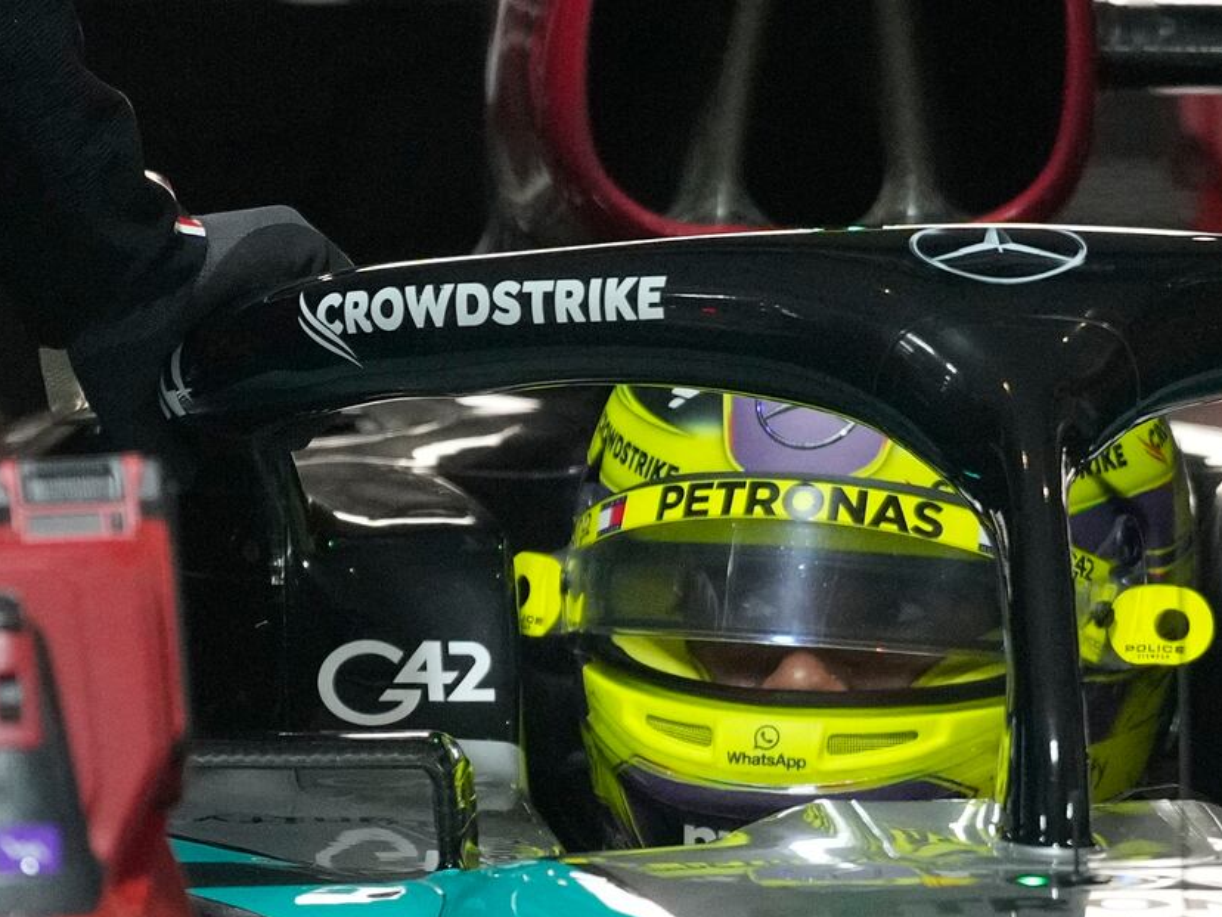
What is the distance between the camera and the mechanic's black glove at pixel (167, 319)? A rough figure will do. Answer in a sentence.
It's about 8 ft away.

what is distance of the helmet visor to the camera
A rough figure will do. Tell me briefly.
7 ft or so.

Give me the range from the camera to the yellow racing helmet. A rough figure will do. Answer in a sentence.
Its depth is about 7 ft.

